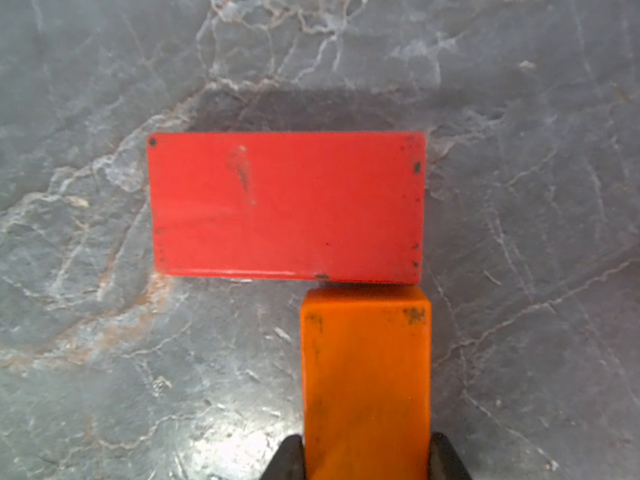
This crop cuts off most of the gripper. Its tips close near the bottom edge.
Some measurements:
Prompt: Is the narrow orange block seen at column 365, row 367 less than 12 millimetres from where the fingers end? (yes/no)
Response: No.

Prompt: Before grasping the red block seen at column 286, row 207, what lateral and vertical alignment move is needed? Answer in a sentence.
Response: The offset is 19 millimetres to the left and 58 millimetres up.

Prompt: Is the red block seen at column 286, row 207 still farther away than 33 millimetres along the line the tool tip is pointing? (yes/no)
Response: No.

